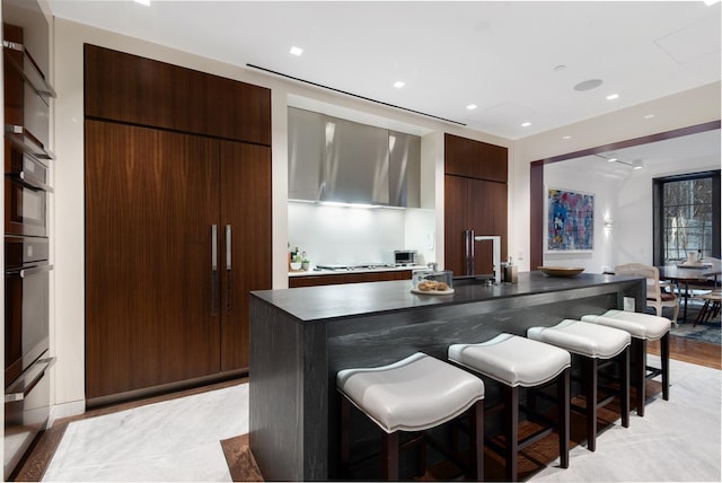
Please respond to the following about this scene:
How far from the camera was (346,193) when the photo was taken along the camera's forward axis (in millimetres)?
4133

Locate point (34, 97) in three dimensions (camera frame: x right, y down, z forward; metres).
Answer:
(-1.98, -0.87, 2.12)

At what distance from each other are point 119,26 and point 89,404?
2.74m

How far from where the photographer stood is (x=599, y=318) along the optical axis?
2.50m

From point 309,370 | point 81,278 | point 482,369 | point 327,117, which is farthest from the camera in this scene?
point 327,117

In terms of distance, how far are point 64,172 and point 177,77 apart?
1.09 m

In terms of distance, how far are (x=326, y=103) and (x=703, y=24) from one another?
305 centimetres

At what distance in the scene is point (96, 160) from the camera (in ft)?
8.27

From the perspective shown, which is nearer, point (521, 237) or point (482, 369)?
point (482, 369)

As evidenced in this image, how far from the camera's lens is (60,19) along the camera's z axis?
243 centimetres

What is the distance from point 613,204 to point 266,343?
349 inches

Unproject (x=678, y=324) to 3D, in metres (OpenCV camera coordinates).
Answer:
(4.58, 1.20, 5.05)

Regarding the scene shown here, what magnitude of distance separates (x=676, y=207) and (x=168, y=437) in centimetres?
944

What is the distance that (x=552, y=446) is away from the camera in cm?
204

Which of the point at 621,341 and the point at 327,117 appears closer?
the point at 621,341

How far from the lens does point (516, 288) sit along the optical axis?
82.7 inches

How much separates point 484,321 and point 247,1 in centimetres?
251

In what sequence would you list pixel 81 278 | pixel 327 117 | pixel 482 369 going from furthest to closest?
pixel 327 117 > pixel 81 278 > pixel 482 369

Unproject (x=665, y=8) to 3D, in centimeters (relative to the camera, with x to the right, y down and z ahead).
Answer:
(202, -155, 233)

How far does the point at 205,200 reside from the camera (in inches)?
114

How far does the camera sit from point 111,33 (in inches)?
102

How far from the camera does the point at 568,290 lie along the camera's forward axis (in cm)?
216

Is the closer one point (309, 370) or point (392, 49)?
point (309, 370)
